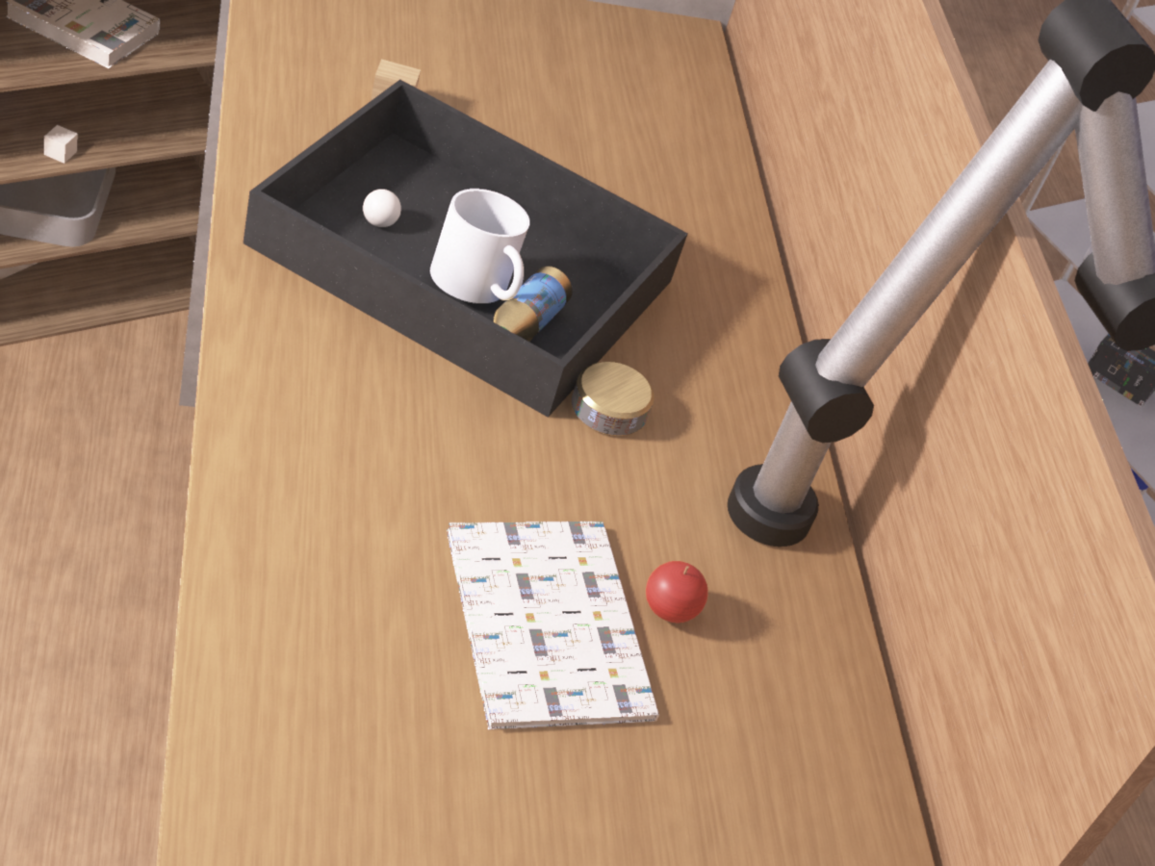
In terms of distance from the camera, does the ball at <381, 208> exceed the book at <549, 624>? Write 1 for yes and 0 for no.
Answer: 1
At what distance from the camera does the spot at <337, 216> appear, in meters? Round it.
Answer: 2.0 meters
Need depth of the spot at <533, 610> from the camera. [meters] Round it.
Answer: 1.7 meters
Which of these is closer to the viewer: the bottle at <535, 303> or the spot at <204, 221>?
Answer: the bottle at <535, 303>
